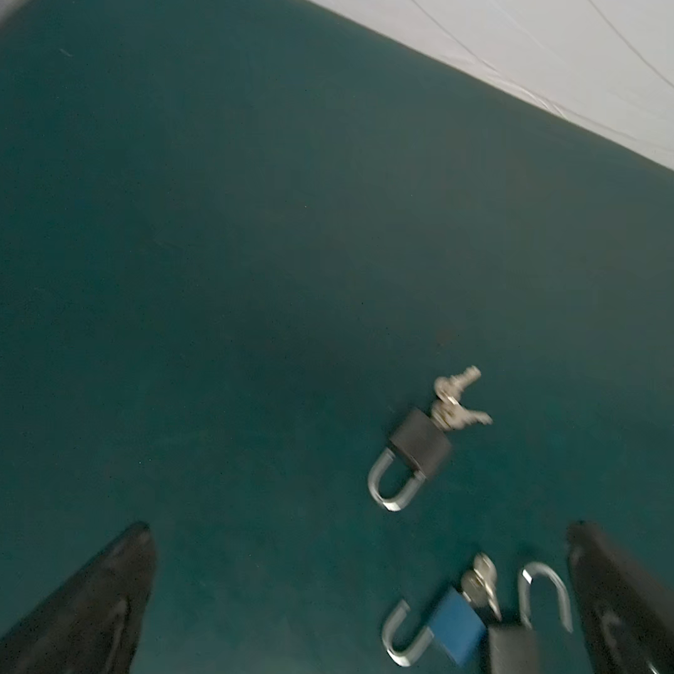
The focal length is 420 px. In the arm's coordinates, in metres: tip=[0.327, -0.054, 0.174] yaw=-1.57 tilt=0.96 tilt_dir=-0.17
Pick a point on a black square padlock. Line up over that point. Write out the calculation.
Black square padlock: at (513, 660)
Going straight down, the gripper lands at: (283, 545)
Offset right in the picture ≈ 0.129 m
Offset up in the picture ≈ -0.055 m
Picture right, in the arm's axes = (cos(yaw), sin(yaw)) = (cos(-1.57), sin(-1.57)) = (0.001, -1.000)
Picture up, in the arm's axes = (-sin(yaw), cos(yaw)) = (1.000, 0.001)
Move = offset right × picture right + offset up × picture up = 0.129 × (0.001, -1.000) + (-0.055) × (1.000, 0.001) = (-0.055, -0.129) m
Target = tip + move = (0.327, -0.054) + (-0.055, -0.129) = (0.272, -0.183) m
Length of the move = √((-0.055)² + (-0.129)²) = 0.140 m
Lined up to begin with (within 0.02 m)? 0.140 ≥ 0.02, so no
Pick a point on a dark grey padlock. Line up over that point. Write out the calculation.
Dark grey padlock: at (422, 443)
Going straight down, the gripper lands at: (283, 545)
Offset right in the picture ≈ 0.083 m
Offset up in the picture ≈ 0.053 m
Picture right, in the arm's axes = (cos(yaw), sin(yaw)) = (cos(-1.57), sin(-1.57)) = (0.001, -1.000)
Picture up, in the arm's axes = (-sin(yaw), cos(yaw)) = (1.000, 0.001)
Move = offset right × picture right + offset up × picture up = 0.083 × (0.001, -1.000) + 0.053 × (1.000, 0.001) = (0.053, -0.083) m
Target = tip + move = (0.327, -0.054) + (0.053, -0.083) = (0.380, -0.137) m
Length of the move = √(0.053² + (-0.083)²) = 0.098 m
Lined up to begin with (within 0.02 m)? 0.098 ≥ 0.02, so no
